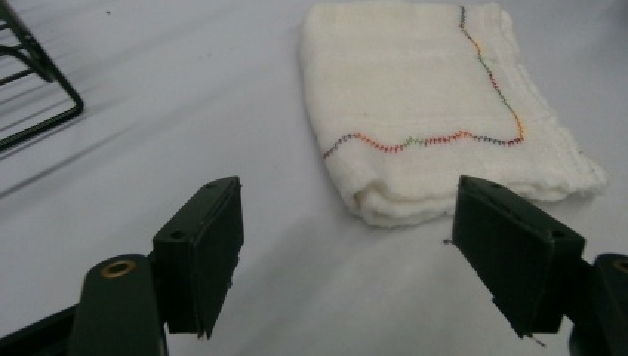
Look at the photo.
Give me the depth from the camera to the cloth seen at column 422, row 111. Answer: 6.6in, roughly.
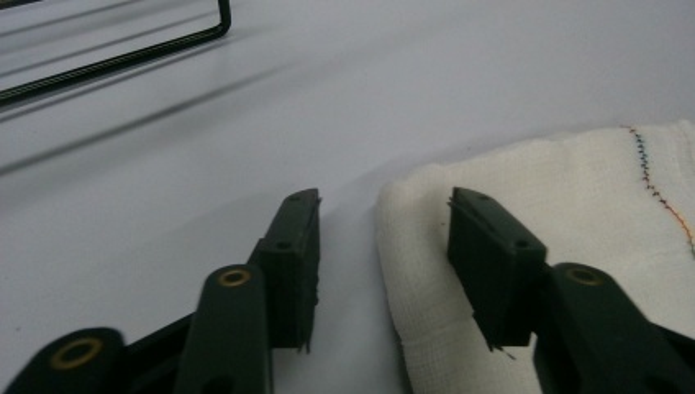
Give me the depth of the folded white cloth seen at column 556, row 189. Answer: 4.8in, roughly.
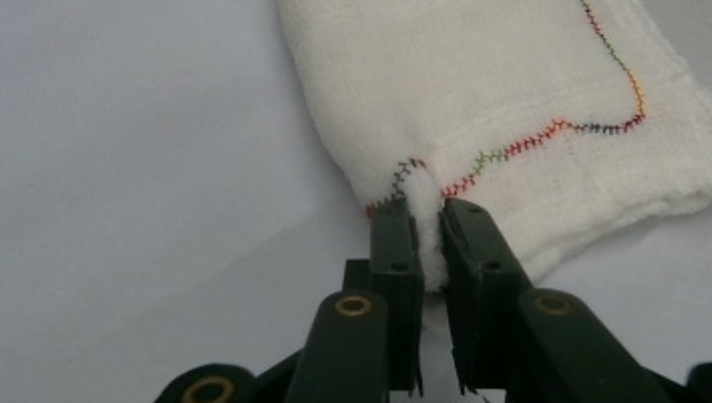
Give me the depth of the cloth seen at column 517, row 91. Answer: 4.7in, roughly.
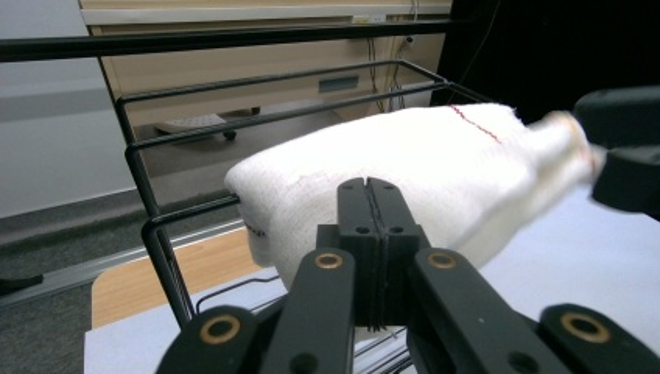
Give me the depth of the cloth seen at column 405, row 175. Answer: 4.3in, roughly.
